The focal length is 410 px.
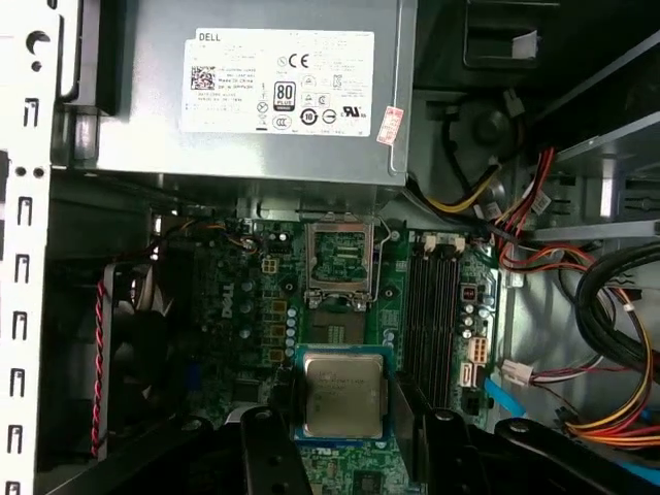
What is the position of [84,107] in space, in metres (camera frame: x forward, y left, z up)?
(0.161, 0.097, 0.059)

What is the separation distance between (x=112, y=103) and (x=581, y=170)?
0.954 feet

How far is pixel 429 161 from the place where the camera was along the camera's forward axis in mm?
315

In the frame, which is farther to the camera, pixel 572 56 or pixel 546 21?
pixel 572 56

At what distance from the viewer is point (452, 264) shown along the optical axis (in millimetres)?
300

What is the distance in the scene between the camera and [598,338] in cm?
27.0

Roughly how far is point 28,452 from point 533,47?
25.8 cm

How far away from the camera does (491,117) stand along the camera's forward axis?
0.313 metres

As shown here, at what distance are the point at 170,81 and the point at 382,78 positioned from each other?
8.7 cm

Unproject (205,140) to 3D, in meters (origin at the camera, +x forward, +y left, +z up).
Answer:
(0.168, 0.050, 0.047)

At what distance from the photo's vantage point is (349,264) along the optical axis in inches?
12.13

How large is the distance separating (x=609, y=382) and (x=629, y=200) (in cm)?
14.1

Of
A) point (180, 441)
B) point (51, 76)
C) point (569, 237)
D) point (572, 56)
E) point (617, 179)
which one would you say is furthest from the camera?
point (617, 179)

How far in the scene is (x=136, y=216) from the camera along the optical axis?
25.3cm

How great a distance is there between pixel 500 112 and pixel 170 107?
249 millimetres

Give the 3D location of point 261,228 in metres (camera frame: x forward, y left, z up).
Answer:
(0.309, 0.050, 0.020)

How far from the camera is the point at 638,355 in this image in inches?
10.32

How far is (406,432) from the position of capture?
0.123m

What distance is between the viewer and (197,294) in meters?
0.315

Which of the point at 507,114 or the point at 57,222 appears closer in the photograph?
the point at 57,222

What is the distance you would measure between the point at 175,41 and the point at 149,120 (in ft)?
0.112

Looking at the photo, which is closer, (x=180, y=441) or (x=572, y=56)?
(x=180, y=441)

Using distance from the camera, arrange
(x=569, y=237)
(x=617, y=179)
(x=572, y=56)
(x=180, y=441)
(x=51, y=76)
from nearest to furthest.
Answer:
(x=180, y=441), (x=51, y=76), (x=572, y=56), (x=569, y=237), (x=617, y=179)
